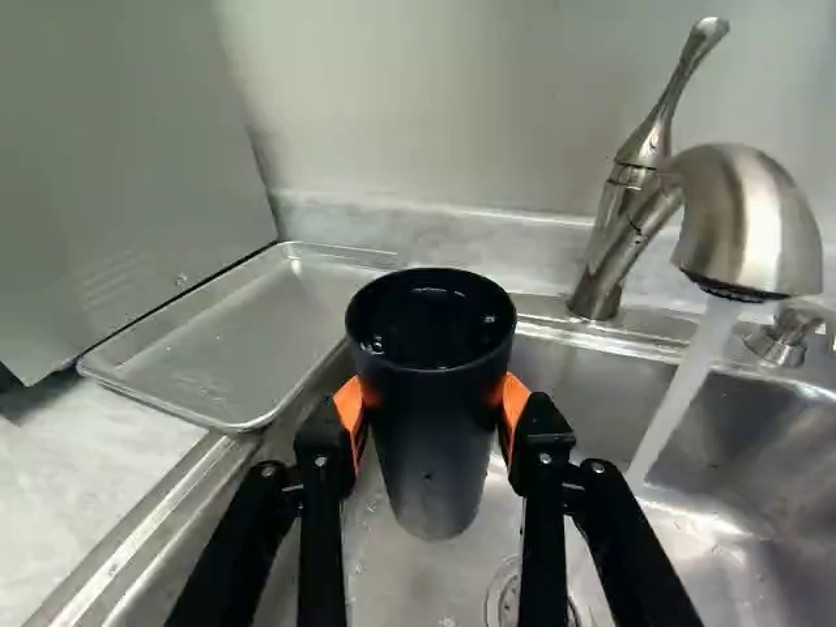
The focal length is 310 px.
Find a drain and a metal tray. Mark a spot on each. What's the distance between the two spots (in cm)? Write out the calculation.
Drain: at (503, 591), depth ≈ 35.2 cm
Metal tray: at (218, 358), depth ≈ 33.6 cm
Difference across the image ≈ 40.9 cm
Depth difference = 35.2 - 33.6 = 1.6 cm
Distance = sqrt(difference across the image^2 + depth difference^2) = sqrt(40.9^2 + 1.6^2) = 40.9 cm
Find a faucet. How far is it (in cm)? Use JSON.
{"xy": [750, 241], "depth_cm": 12.1}
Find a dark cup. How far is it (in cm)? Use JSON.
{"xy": [431, 329], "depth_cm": 17.7}
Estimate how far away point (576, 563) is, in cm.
36.9
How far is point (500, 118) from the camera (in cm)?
38.5
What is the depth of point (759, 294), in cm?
11.9
